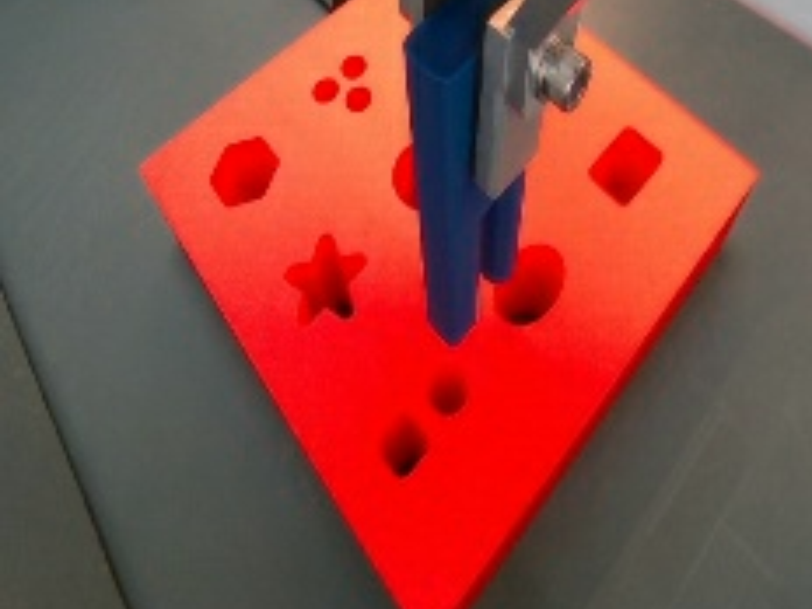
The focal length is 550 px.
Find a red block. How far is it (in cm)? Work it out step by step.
Location: (292, 197)
Opposite edges: (193, 124), (604, 409)
Size in the image = sqrt((604 - 193)**2 + (409 - 124)**2) = 500 px
True size ~ 23.6 cm
Distance = focal length * true size / size in the image = 550 * 23.6 / 500 = 26.0 cm
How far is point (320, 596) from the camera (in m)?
0.242
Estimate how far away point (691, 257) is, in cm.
25.3
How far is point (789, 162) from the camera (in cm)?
33.7
